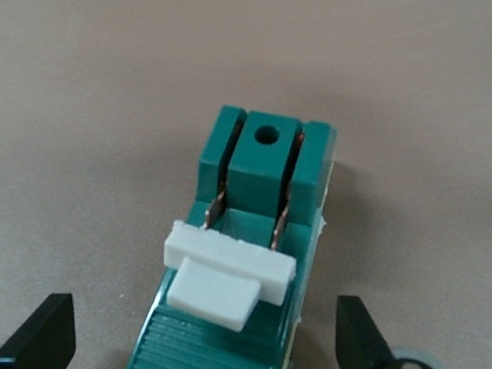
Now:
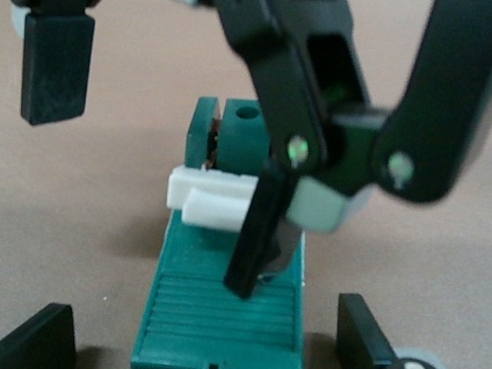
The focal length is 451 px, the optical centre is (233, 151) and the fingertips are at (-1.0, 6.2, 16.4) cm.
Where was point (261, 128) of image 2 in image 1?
[275, 161]
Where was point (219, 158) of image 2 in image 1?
[229, 193]
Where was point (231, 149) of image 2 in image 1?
[241, 186]
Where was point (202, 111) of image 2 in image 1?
[221, 126]
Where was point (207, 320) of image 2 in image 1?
[187, 368]
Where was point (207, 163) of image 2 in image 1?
[214, 201]
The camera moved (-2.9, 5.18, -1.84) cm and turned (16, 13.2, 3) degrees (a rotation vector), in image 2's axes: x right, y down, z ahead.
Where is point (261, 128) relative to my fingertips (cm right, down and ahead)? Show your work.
Match in image 1: (275, 161)
Lens distortion: small
Without the rotation = (275, 161) rotated by (-16, -13.2, -3) degrees = (173, 293)
Disparity in y = 293 − 128 = 165 px
Pixels from centre = 293 − 151 = 142 px
Depth = (focal length × move down − pixels from centre × move ahead) / disparity = (451 × 5.18 − 142 × (-1.84)) / 165 = (2336.18 − (-261.28)) / 165 = 2597.46 / 165 = 15.7 cm
Right of the camera = (x − centre x) × depth / focal length = (261 − 233) × 15.7 / 451 = 1.0 cm
Down from the camera = (y − centre y) × depth / focal length = (128 − 151) × 15.7 / 451 = -0.8 cm
Offset = (right, down, depth) − fingertips = (1.0, -0.8, 15.7) − (-1.0, 6.2, 16.4) = (2.0, -7.0, -0.7) cm
Would the fingertips close on that exact spot? no
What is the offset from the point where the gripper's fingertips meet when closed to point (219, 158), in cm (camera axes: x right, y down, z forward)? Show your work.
Match in image 1: (229, 193)
Lens distortion: small
Without the rotation = (229, 193) rotated by (-16, -13.2, -3) degrees = (124, 334)
Disparity in y = 334 − 158 = 176 px
Pixels from centre = 334 − 151 = 183 px
Depth = (focal length × move down − pixels from centre × move ahead) / disparity = (451 × 5.18 − 183 × (-1.84)) / 176 = (2336.18 − (-336.72)) / 176 = 2672.9 / 176 = 15.2 cm
Right of the camera = (x − centre x) × depth / focal length = (219 − 233) × 15.2 / 451 = -0.5 cm
Down from the camera = (y − centre y) × depth / focal length = (158 − 151) × 15.2 / 451 = 0.2 cm
Offset = (right, down, depth) − fingertips = (-0.5, 0.2, 15.2) − (-1.0, 6.2, 16.4) = (0.5, -6.0, -1.2) cm
Would the fingertips close on that exact spot? no
